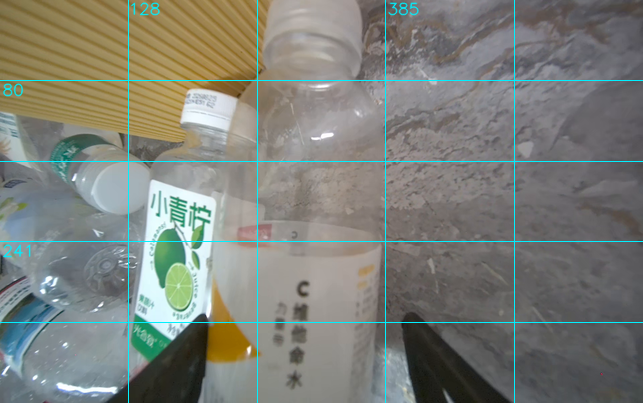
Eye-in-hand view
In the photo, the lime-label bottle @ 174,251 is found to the left of the gripper.
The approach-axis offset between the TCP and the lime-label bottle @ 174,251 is 0.03m.
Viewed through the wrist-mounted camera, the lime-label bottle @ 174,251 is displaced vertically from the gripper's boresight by 0.01m up.
